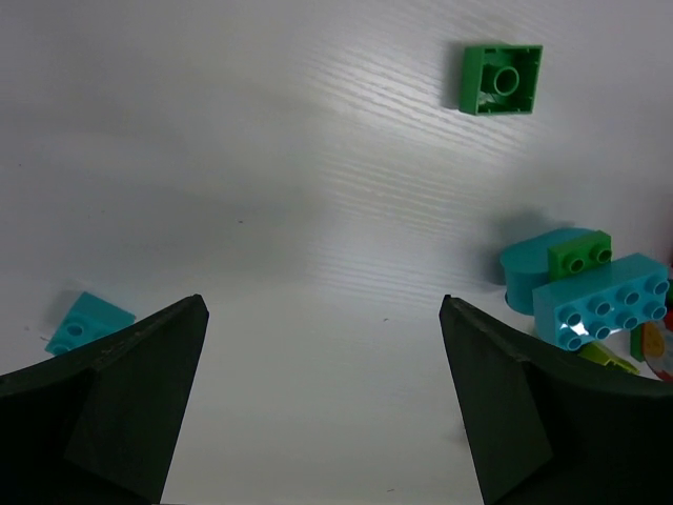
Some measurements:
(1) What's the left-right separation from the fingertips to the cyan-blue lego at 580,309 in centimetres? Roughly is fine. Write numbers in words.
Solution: thirteen centimetres right
